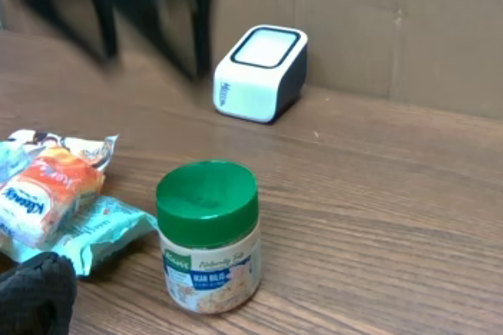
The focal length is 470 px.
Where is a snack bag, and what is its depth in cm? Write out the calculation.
Pixel: (26, 205)
Opposite edges: (21, 172), (64, 218)
Size in pixels = √((64 - 21)² + (218 - 172)²) = 63 px
Real size ≈ 4.6 cm
Distance = focal length · real size / size in pixels = 470 · 4.6 / 63 = 34.3 cm
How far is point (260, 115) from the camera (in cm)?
56.5
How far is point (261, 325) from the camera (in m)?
0.304
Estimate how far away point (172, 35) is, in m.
0.249
